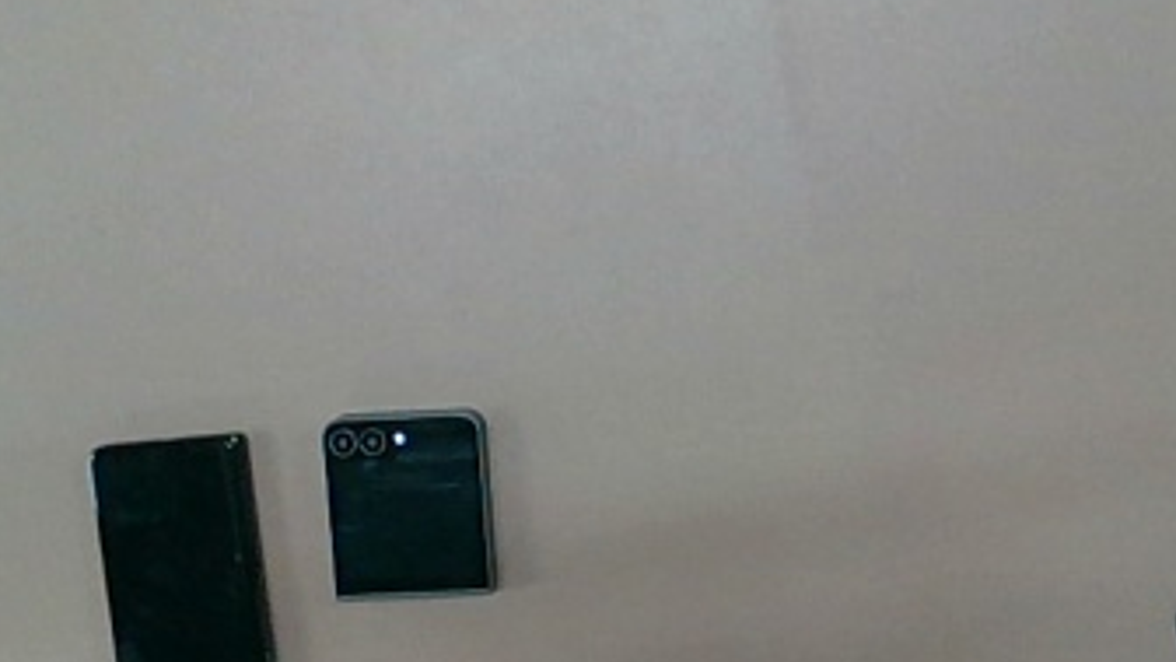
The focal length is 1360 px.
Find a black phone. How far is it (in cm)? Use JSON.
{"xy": [180, 544], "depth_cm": 61.8}
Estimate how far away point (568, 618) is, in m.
0.626
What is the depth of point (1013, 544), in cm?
61.4
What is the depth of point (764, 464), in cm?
61.3
